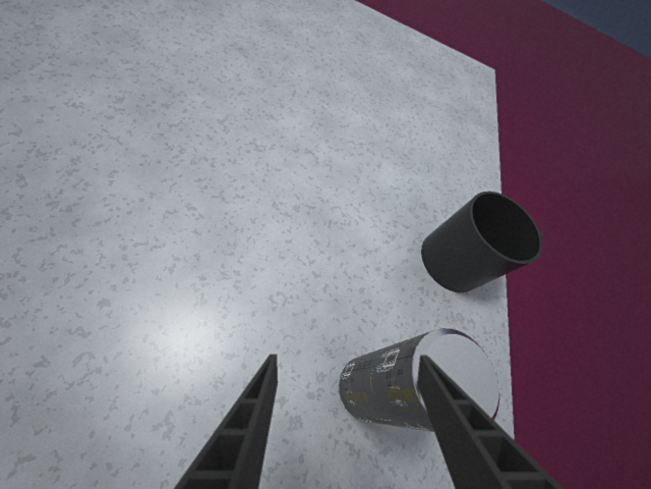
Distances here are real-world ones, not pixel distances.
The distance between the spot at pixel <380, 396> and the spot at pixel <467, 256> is 0.17 metres.
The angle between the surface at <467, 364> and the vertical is 90 degrees.
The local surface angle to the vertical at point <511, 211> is 0 degrees.
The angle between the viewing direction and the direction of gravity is 32 degrees.
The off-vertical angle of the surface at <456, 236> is 0 degrees.
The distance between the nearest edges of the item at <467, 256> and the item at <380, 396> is 0.12 metres.
